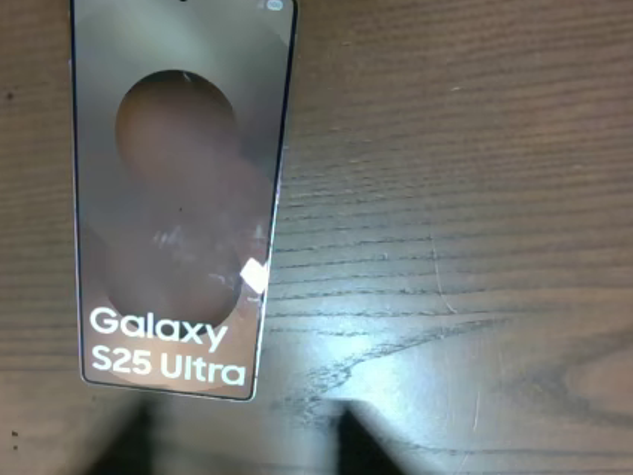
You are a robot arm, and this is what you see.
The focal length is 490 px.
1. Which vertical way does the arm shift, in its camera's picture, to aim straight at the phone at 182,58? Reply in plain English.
In the camera picture, the jaws need to travel toward the phone at 182,58 by going up.
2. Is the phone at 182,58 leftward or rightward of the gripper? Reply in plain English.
With the gripper as reference, the phone at 182,58 sits to the left.
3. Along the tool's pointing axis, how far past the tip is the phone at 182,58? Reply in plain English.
Ignoring sideways offset, the phone at 182,58 is ahead of the fingertips along the gripper's pointing direction by 4.1 inches.
